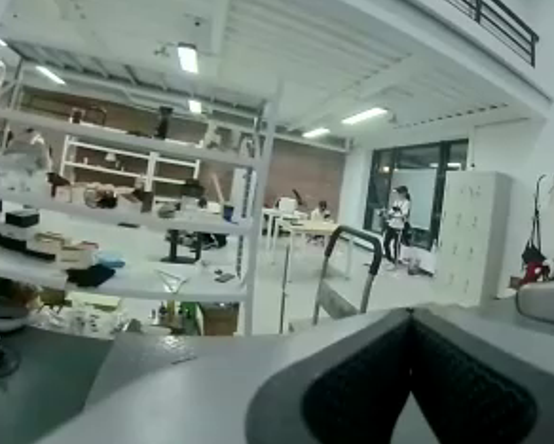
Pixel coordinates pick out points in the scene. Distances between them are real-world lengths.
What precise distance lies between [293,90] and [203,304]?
11.793ft

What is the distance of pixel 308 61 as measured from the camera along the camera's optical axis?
330.0 cm

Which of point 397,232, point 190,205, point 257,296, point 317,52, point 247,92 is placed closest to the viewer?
point 247,92

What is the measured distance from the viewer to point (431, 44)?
182.0 cm

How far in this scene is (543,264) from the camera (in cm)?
226.8

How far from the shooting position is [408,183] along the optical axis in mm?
5341

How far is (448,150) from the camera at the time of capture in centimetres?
439.1

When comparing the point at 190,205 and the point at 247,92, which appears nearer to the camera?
the point at 247,92

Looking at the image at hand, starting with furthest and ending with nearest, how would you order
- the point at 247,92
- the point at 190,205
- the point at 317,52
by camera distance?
the point at 317,52, the point at 190,205, the point at 247,92

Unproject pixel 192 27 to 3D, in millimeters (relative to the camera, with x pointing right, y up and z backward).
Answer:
(-1141, 2128, -3051)

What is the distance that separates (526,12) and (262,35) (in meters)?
3.86

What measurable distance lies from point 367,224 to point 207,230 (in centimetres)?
448.2

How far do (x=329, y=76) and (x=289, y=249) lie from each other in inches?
108.67

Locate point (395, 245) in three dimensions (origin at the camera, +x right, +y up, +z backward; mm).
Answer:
(2231, -524, -5304)

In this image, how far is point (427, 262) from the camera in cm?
462.7

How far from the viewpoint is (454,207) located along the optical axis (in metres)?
3.49

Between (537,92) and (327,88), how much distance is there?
9.998 feet

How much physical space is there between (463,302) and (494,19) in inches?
149.99

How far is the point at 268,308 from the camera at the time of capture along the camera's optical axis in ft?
10.85

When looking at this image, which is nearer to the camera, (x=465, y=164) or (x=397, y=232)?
(x=465, y=164)

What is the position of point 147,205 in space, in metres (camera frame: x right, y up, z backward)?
(-0.803, 0.079, -1.882)

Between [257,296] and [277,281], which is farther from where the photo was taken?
[277,281]

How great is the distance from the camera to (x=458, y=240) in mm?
3411
